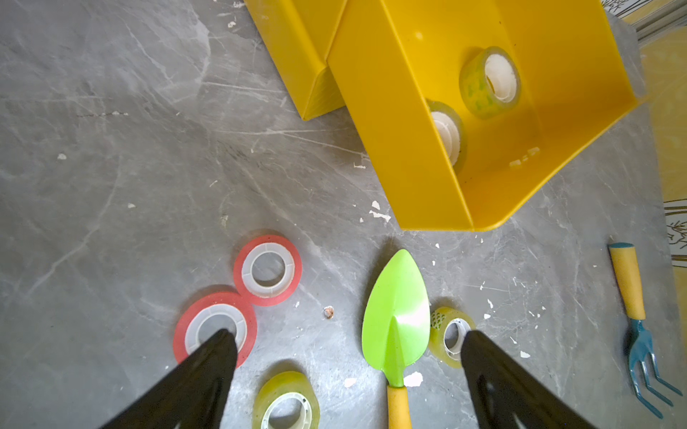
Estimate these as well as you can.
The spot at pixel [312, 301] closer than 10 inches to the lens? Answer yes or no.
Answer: Yes.
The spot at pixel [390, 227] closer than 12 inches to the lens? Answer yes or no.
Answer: Yes.
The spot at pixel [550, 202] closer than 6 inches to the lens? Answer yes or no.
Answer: No.
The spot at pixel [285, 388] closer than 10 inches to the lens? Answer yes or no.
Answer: Yes.
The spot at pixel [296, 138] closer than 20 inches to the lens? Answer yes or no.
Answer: Yes.
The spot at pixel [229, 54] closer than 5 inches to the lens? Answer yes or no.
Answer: No.
